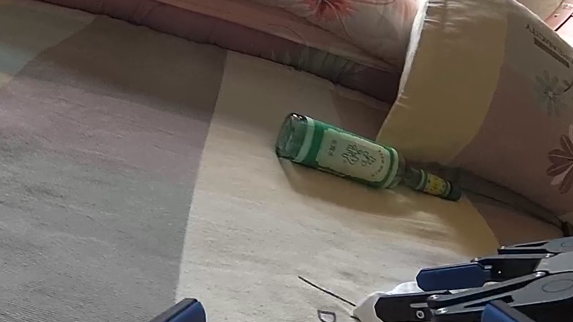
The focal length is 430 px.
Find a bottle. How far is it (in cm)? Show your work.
Location: (306, 141)
Endpoints: (363, 183), (376, 142)
Span in the image = √((376 − 363)² + (183 − 142)²) = 43 px
Actual span ≈ 4.7 cm
Distance = focal length × actual span ÷ span in the image = 430 × 4.7 ÷ 43 = 47.0 cm
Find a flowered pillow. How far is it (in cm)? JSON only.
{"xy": [499, 100], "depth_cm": 52.2}
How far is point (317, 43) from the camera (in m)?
0.67
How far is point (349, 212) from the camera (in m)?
0.41
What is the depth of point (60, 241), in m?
0.23
